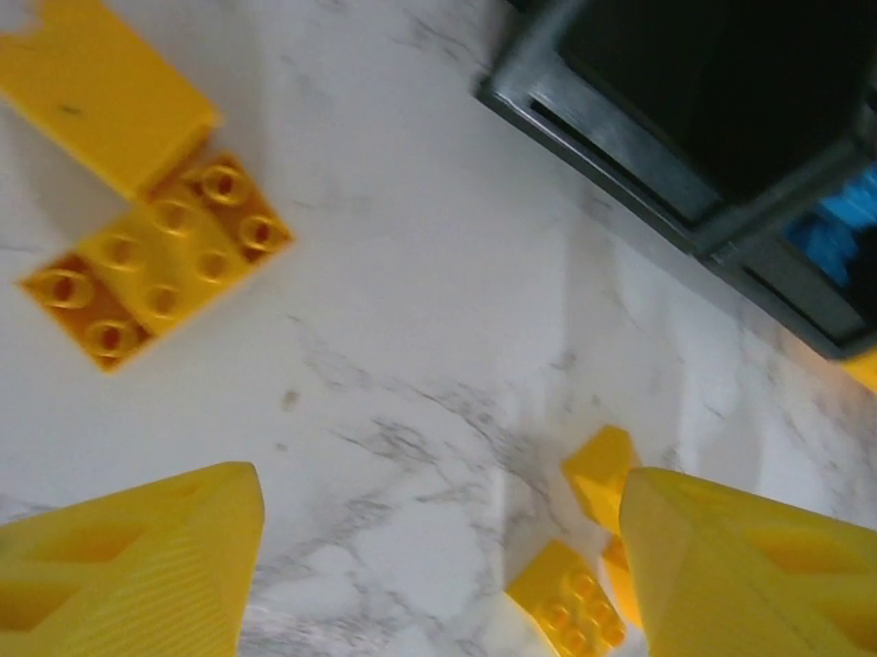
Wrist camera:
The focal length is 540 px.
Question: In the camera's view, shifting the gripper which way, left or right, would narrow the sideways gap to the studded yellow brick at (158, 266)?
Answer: Left

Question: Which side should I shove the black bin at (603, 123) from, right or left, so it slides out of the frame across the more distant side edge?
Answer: Right

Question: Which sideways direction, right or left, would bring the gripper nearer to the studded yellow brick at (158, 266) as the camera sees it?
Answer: Left

